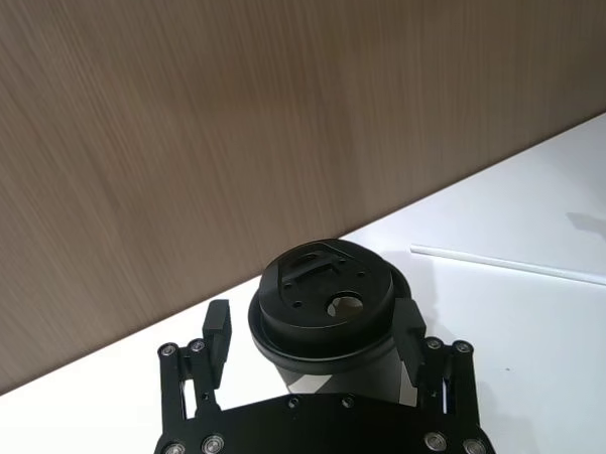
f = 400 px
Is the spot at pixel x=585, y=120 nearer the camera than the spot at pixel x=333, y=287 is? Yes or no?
No.
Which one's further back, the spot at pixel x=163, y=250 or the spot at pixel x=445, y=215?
The spot at pixel x=445, y=215.
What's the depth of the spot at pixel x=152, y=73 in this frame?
12.1 inches.
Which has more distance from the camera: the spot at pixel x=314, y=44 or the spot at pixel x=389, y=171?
The spot at pixel x=389, y=171.
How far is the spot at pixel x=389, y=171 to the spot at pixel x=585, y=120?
14.0 inches.
